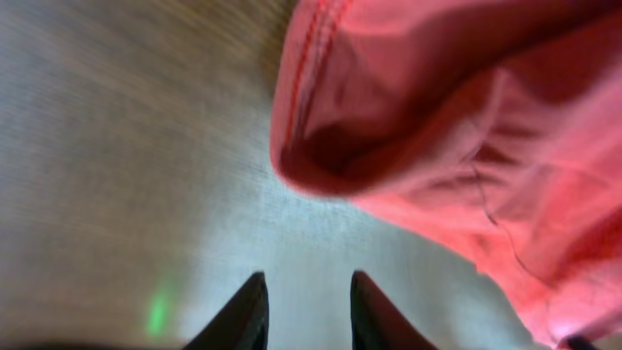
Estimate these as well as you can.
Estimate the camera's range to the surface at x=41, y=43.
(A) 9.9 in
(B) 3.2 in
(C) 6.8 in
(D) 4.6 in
B
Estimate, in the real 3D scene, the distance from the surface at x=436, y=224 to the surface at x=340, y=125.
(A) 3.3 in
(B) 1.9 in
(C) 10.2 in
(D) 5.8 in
A
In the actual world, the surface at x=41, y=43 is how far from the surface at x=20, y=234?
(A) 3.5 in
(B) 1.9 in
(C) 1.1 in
A
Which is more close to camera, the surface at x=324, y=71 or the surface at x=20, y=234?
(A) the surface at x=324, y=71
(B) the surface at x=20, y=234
A
